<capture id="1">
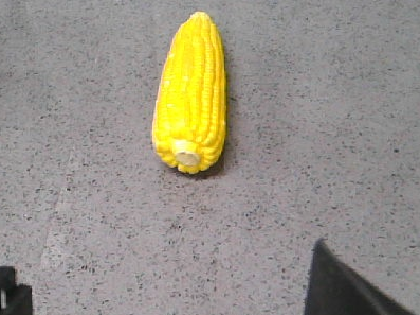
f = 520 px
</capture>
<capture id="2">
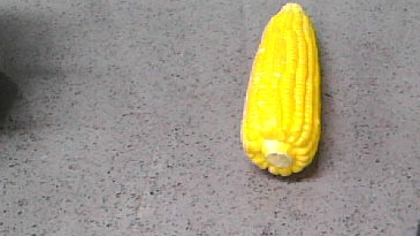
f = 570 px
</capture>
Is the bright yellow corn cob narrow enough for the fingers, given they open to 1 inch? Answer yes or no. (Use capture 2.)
No.
